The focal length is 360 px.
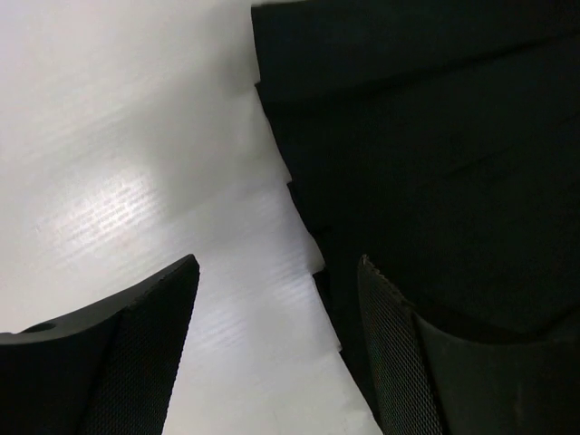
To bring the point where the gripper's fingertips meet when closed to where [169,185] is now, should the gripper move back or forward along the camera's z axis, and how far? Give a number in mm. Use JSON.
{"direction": "forward", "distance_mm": 50}

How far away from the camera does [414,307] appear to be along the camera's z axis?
9.0 cm

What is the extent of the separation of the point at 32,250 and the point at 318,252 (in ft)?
0.54

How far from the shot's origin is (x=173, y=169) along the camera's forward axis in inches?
7.79

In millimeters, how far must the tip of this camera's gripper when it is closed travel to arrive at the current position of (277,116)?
88

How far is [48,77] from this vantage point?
0.570ft

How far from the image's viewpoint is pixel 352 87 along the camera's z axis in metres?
0.20

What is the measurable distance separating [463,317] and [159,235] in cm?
16.9

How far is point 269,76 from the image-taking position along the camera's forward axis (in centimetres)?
18.0

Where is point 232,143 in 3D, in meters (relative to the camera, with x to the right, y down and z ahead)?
(-0.033, -0.044, 0.202)

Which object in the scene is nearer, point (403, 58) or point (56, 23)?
point (56, 23)

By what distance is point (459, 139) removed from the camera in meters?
0.22

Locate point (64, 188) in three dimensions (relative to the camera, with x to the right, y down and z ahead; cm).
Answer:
(-12.0, -1.8, 18.8)

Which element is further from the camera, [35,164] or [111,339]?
[35,164]

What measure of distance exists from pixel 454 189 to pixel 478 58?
3.14 inches

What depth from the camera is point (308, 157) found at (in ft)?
0.68

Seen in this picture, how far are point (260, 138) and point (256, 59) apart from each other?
0.04m

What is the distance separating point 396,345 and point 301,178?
134mm

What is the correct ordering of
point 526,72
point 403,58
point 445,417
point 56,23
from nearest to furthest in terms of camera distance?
point 445,417 < point 56,23 < point 403,58 < point 526,72

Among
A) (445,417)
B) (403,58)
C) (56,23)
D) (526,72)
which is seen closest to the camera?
(445,417)

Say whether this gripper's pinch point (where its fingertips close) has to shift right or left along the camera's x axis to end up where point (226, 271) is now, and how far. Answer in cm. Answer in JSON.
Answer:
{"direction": "left", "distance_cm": 3.3}

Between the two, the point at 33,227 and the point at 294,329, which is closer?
the point at 33,227

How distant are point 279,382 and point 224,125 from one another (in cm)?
17.9

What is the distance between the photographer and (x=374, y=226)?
0.23 meters

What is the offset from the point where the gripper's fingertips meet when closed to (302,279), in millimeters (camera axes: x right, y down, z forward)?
(14, 22, 84)

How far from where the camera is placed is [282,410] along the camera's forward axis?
25.9 cm

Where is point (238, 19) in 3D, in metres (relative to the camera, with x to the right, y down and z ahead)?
(-0.027, -0.106, 0.186)
